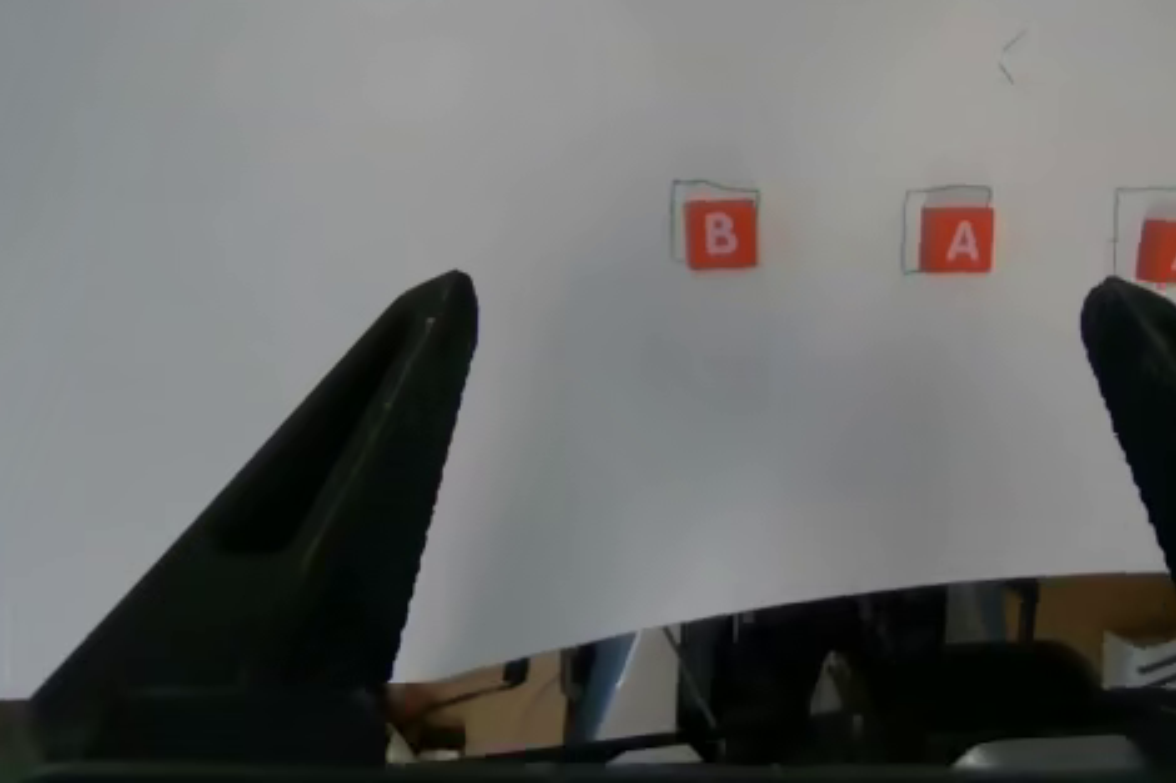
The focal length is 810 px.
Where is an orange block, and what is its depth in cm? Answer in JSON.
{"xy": [721, 221], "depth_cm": 35.5}
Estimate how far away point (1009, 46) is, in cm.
37.0
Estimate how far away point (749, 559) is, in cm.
40.6
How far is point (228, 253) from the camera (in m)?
0.343
